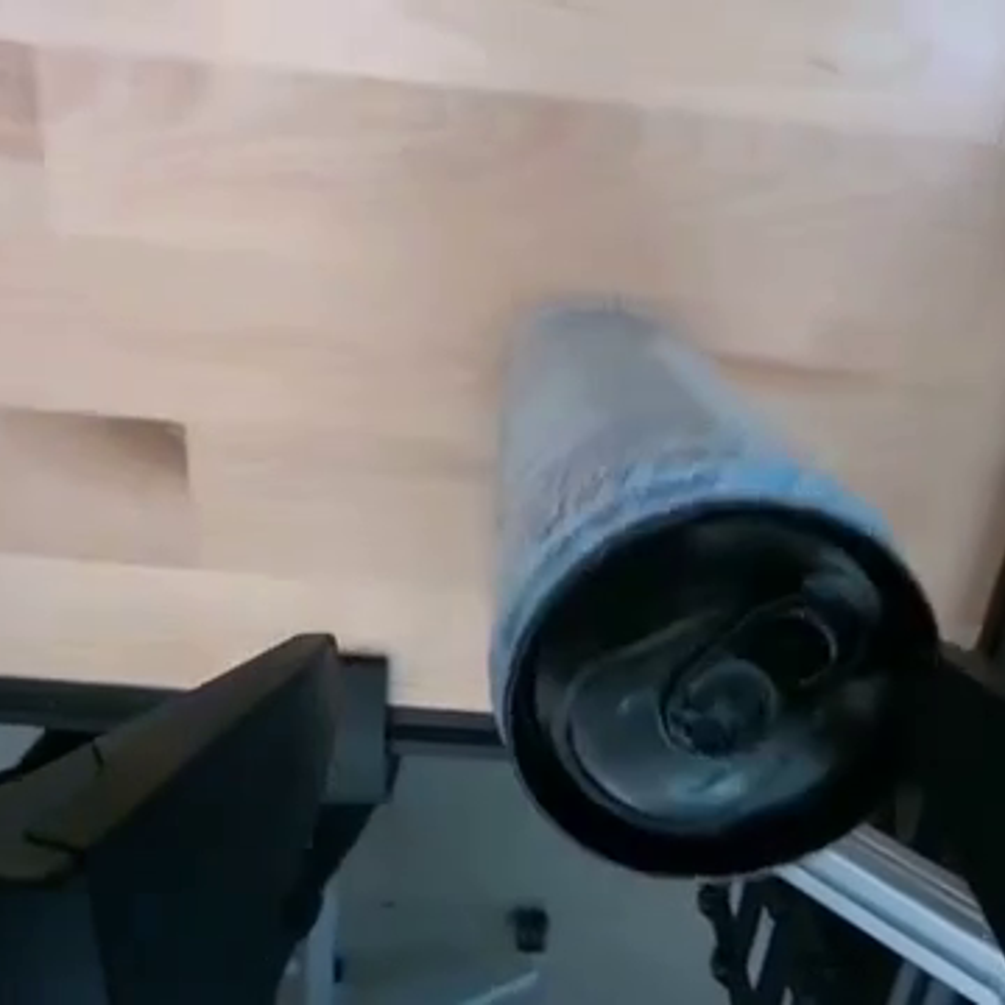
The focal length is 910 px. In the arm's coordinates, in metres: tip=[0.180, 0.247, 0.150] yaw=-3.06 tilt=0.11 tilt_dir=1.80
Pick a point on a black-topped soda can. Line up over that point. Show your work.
Black-topped soda can: at (718, 637)
Where the gripper would land: (628, 660)
Error right in the image ≈ 0.010 m
Error up in the image ≈ 0.006 m
Image right, in the arm's axes = (cos(yaw), sin(yaw)) = (cos(-3.06), sin(-3.06)) = (-0.997, -0.082)
Image up, in the arm's axes = (-sin(yaw), cos(yaw)) = (0.082, -0.997)
Move = error right × image right + error up × image up = 0.010 × (-0.997, -0.082) + 0.006 × (0.082, -0.997) = (-0.009, -0.007) m
New position = tip + move = (0.180, 0.247) + (-0.009, -0.007) = (0.171, 0.240) m
Distance to move = √((-0.009)² + (-0.007)²) = 0.011 m
Lined up to begin with (within 0.02 m)? 0.011 < 0.02, so yes
